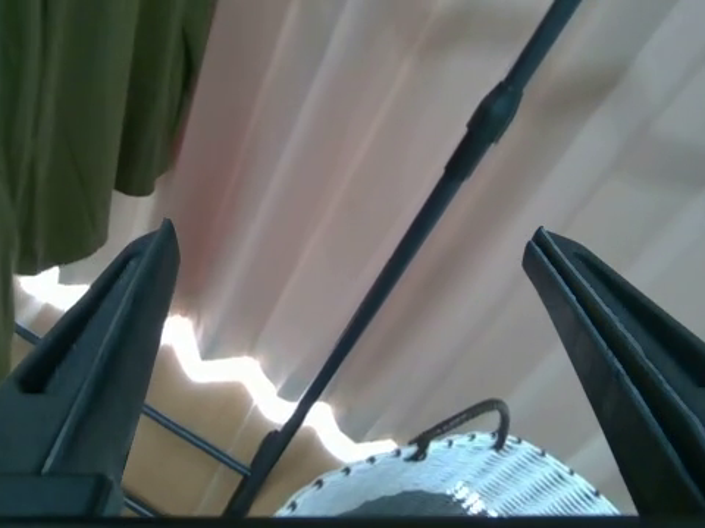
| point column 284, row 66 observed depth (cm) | 72 |
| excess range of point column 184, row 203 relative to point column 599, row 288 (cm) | 71 |
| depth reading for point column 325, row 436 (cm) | 96 |
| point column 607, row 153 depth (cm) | 74 |
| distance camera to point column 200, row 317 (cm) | 100 |
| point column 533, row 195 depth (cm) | 79 |
